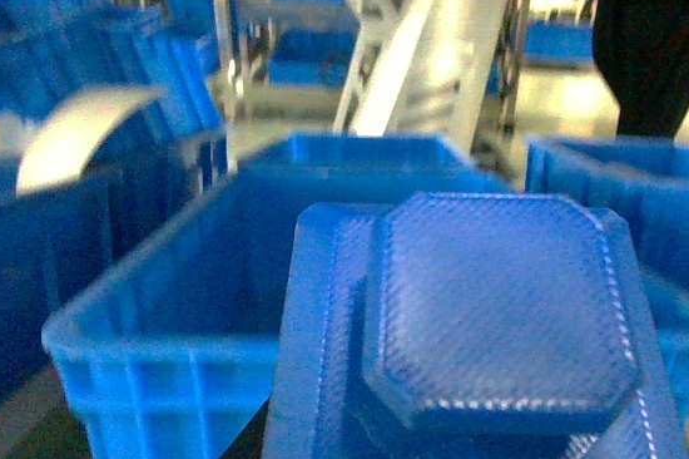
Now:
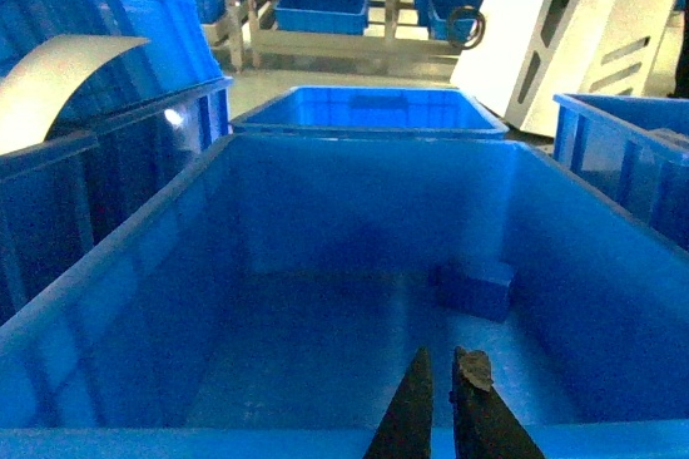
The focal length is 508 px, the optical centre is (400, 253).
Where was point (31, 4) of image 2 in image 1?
[68, 61]
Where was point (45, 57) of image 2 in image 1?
[80, 104]
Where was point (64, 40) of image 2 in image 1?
[96, 90]
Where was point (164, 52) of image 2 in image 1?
[175, 102]
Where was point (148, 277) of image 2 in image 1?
[179, 273]
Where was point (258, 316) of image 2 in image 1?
[259, 326]
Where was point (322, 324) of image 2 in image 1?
hidden
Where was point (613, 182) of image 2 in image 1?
hidden
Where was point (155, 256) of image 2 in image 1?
[184, 257]
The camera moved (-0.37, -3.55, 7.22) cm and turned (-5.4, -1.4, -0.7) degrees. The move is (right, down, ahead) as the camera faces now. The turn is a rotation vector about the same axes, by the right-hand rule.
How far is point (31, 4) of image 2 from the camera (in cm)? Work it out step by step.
In image 1: (68, 61)
Lens distortion: small
Corrected for the turn = (68, 61) rotated by (5.4, 1.4, 0.7) degrees = (75, 4)
Shift in x = 75 − 31 = 44 px
Pixels from centre = 75 − 400 = -325 px
Depth = (focal length × move right − pixels from centre × move ahead) ÷ shift = (508 × (-0.37) − (-325) × 7.22) ÷ 44 = (-187.96 − (-2346.5)) ÷ 44 = 2158.54 ÷ 44 = 49.1 cm
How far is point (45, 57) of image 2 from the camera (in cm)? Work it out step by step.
In image 1: (80, 104)
Lens distortion: small
Corrected for the turn = (80, 104) rotated by (5.4, 1.4, 0.7) degrees = (89, 49)
Shift in x = 89 − 45 = 44 px
Pixels from centre = 89 − 400 = -311 px
Depth = (focal length × move right − pixels from centre × move ahead) ÷ shift = (508 × (-0.37) − (-311) × 7.22) ÷ 44 = (-187.96 − (-2245.42)) ÷ 44 = 2057.46 ÷ 44 = 46.8 cm
